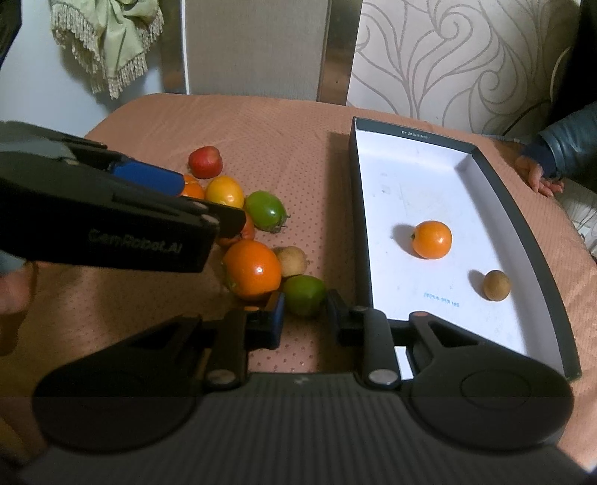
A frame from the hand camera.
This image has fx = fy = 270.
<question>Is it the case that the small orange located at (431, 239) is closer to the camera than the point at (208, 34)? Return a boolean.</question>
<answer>true</answer>
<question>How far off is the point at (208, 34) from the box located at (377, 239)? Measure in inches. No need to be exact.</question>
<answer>Just about 20 in.</answer>
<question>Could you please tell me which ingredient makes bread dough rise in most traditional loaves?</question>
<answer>Yeast</answer>
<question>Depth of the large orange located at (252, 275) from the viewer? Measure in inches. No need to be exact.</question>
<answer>It's about 6 in away.</answer>
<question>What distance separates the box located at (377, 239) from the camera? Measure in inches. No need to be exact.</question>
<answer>9 in, roughly.</answer>
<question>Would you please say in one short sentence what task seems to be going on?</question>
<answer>A gripper seems to be picking up round produce, perhaps to place it in the white tray.</answer>
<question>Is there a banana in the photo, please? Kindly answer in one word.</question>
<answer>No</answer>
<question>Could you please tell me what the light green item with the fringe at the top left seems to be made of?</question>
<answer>It seems to be made of fabric.</answer>
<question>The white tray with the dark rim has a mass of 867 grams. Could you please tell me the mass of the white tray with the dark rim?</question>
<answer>867 grams</answer>
